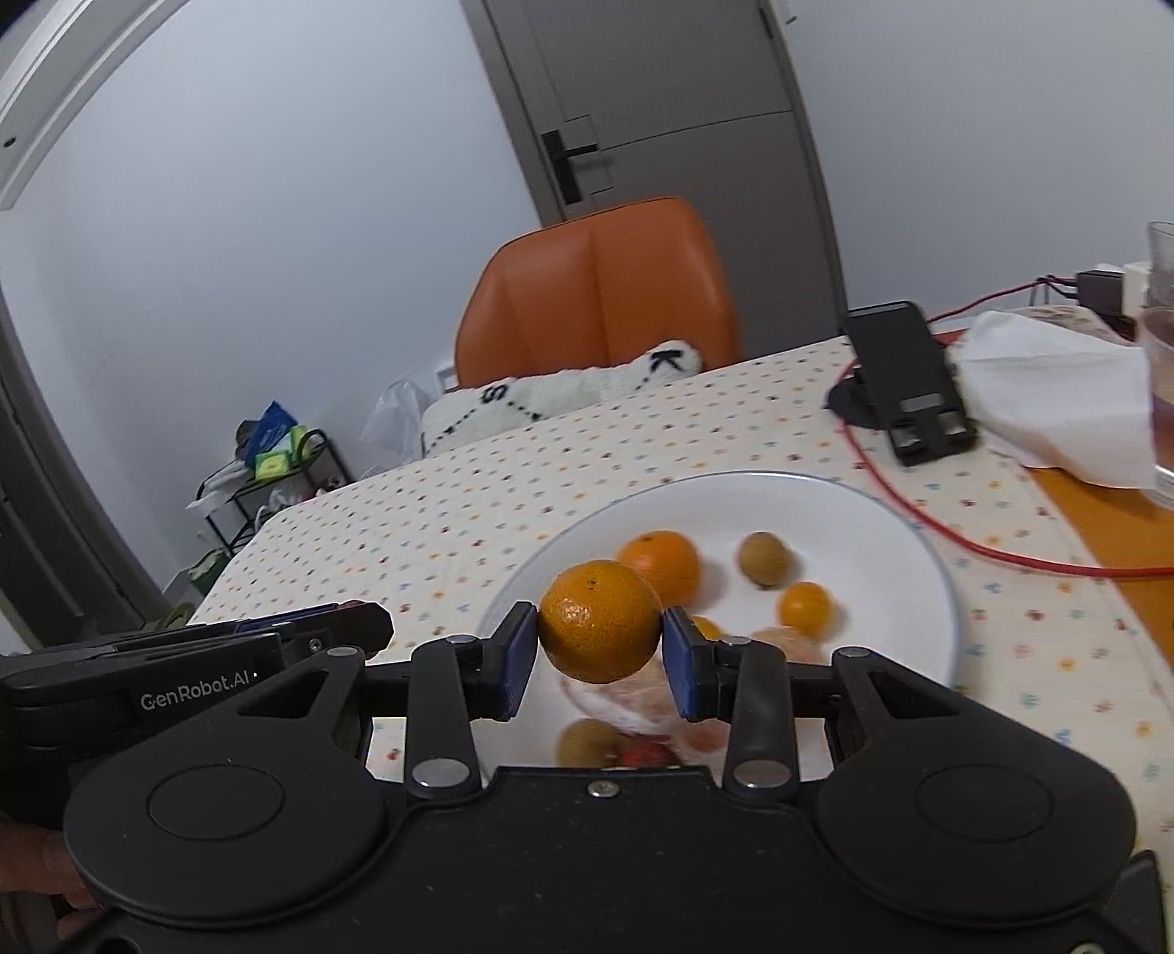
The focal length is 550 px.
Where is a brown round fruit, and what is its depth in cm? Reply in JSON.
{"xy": [765, 560], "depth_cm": 24.7}
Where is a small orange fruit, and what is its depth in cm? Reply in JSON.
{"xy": [806, 607], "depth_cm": 21.3}
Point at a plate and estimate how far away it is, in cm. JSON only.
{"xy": [918, 544], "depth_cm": 20.2}
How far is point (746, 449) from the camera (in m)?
0.374
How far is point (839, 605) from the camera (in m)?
0.224
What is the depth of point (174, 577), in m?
2.161
